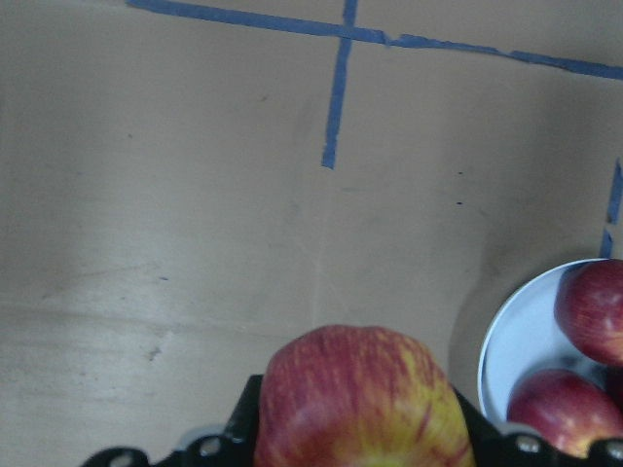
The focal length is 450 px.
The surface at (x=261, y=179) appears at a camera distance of 35.0 centimeters.
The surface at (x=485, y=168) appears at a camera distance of 35.8 centimeters.
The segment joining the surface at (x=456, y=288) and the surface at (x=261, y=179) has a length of 17.8 centimeters.
